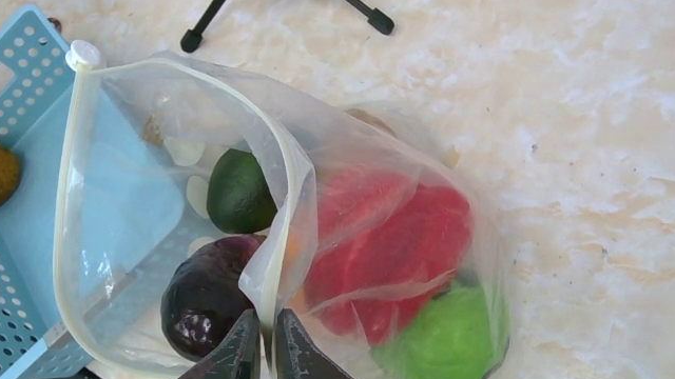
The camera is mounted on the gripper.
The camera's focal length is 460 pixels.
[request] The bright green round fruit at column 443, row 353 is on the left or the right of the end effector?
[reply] right
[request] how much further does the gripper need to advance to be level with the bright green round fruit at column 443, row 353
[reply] 39 millimetres
